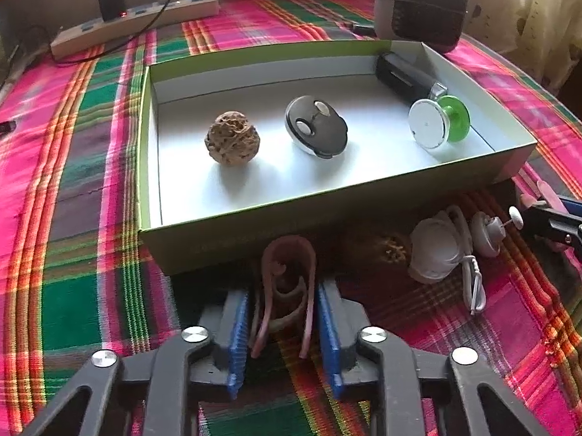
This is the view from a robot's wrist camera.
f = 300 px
> Tell me how wide the black-and-white round gadget is. Give it in centimetres. Number only.
4.1
> Report the depth value at the black-and-white round gadget. Give it in centimetres. Number only.
16.5
